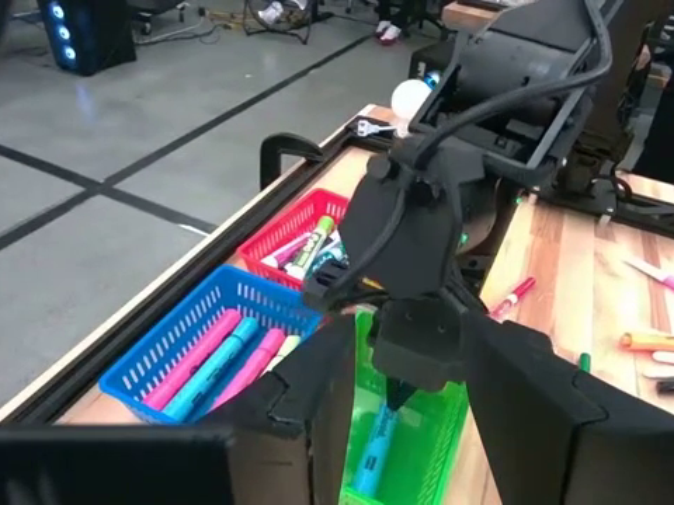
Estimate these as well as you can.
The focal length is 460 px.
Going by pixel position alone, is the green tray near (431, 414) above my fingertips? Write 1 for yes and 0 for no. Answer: 0
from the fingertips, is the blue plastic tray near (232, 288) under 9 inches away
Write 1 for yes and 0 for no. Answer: 0
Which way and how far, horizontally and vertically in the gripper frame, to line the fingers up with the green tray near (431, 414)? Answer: right by 1.6 inches / down by 8.2 inches
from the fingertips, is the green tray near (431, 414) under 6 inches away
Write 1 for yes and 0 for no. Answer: 0
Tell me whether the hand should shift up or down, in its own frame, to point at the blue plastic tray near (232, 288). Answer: down
